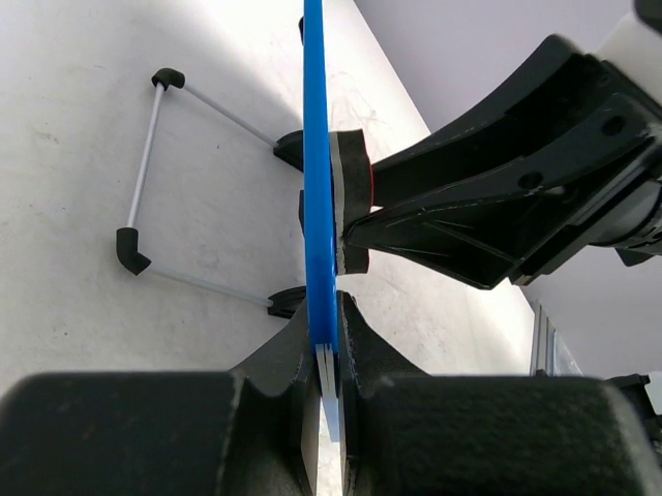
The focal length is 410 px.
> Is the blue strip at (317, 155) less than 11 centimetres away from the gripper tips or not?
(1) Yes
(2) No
1
